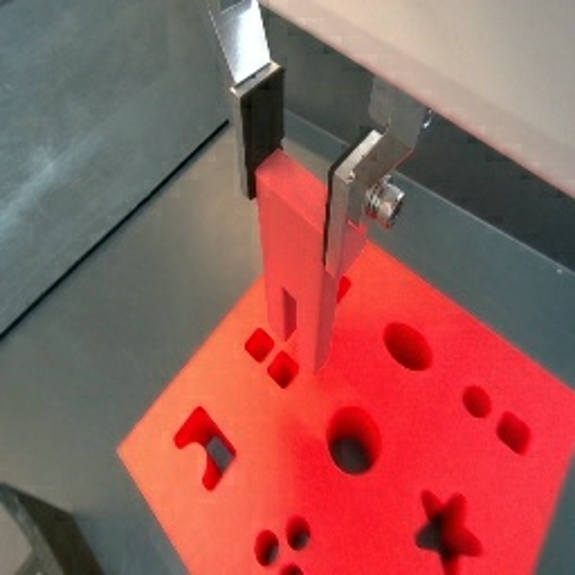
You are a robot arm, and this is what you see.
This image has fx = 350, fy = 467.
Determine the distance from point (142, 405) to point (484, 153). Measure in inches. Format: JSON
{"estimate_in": 14.3}
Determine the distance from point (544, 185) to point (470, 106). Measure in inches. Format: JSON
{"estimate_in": 12.6}
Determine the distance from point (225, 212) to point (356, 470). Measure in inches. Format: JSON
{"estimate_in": 9.9}
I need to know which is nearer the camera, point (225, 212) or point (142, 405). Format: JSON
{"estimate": "point (142, 405)"}
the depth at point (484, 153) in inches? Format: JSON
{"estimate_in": 13.2}
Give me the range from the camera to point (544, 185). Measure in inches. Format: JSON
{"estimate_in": 12.3}
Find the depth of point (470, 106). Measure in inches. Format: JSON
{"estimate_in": 2.6}
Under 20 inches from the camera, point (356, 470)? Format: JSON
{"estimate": true}
